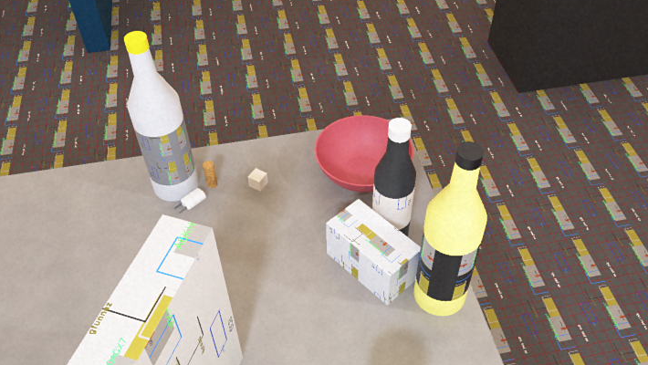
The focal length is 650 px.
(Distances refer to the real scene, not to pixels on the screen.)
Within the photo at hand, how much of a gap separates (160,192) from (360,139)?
1.166 ft

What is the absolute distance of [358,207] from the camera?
97.1cm

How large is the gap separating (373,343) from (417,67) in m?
1.94

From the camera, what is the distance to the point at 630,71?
8.533 feet

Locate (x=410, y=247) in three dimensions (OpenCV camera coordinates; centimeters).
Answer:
(12.2, 9.2, 92.1)

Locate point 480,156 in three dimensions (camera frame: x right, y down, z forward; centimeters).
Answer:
(17.6, -2.9, 72.9)

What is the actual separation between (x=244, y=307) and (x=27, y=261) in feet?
1.15

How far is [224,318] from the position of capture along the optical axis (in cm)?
78.4

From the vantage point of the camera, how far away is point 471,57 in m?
2.73

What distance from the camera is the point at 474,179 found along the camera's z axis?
0.75m

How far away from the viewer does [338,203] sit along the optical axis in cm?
107.9

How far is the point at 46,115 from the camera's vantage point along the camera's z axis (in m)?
2.53

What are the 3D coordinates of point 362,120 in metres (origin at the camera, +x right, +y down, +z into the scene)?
(0.068, -0.108, 1.139)

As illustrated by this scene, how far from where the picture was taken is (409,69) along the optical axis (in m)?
2.68

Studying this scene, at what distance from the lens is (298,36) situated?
284.1 centimetres

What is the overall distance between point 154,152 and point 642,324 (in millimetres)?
1555
